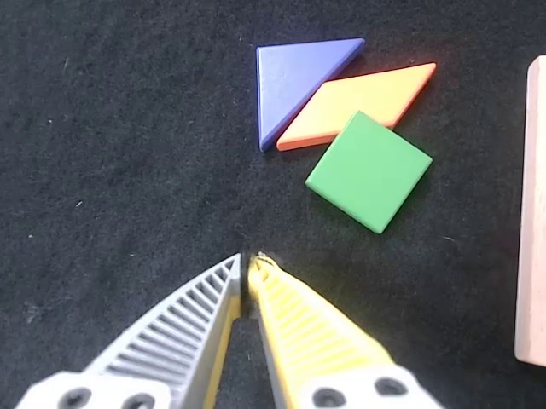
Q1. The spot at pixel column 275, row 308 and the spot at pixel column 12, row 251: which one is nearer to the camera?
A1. The spot at pixel column 275, row 308.

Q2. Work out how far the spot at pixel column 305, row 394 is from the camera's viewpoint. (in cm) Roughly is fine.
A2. About 7 cm.

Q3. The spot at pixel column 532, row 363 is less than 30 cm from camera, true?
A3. Yes.

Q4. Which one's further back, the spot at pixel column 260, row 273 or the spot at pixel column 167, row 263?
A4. The spot at pixel column 167, row 263.

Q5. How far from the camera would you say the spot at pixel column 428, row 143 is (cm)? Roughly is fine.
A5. About 16 cm.

